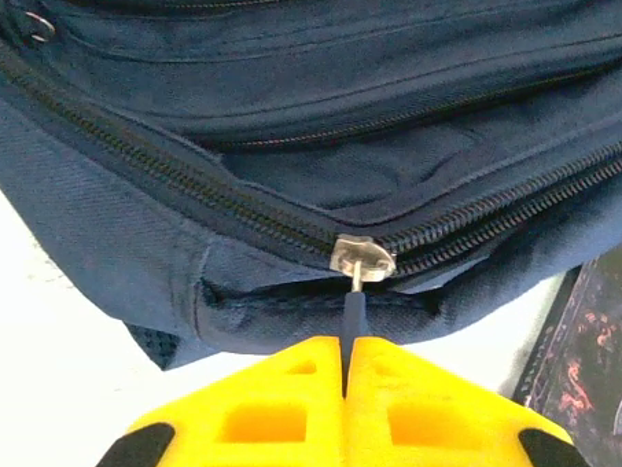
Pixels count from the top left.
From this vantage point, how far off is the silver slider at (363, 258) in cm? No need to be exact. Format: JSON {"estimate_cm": 9}
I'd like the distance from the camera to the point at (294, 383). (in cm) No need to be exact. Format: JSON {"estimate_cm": 8}
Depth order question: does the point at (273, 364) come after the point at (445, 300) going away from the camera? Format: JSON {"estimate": false}
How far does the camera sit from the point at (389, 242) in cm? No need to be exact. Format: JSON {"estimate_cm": 10}
